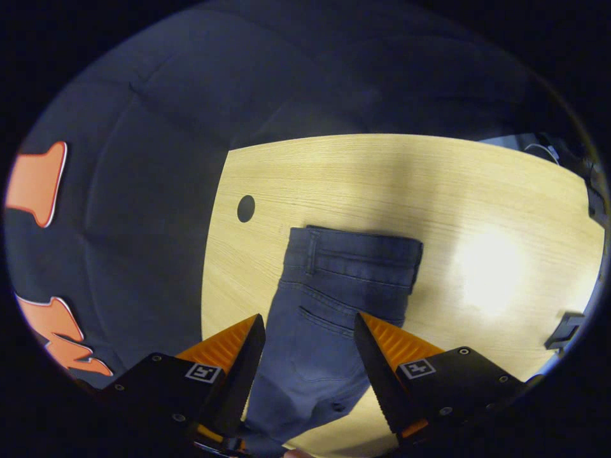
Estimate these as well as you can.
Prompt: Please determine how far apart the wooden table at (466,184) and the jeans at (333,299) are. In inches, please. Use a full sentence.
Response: The actual distance between the wooden table at (466,184) and the jeans at (333,299) is close to 8.4 in.

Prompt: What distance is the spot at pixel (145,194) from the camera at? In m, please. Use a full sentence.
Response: The camera sees the spot at pixel (145,194) at a depth of 0.292 m.

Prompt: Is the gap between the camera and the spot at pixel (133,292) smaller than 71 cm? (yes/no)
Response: yes

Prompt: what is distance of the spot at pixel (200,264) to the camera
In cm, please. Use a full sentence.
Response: The range from the camera to the spot at pixel (200,264) is 43.9 cm.

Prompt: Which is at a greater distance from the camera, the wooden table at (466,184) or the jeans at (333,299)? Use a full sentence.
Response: From the camera's viewpoint, the farther of the wooden table at (466,184) and the jeans at (333,299) is the jeans.

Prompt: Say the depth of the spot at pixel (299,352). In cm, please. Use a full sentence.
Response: Relative to the camera, the spot at pixel (299,352) sits at a depth of 24.5 cm.

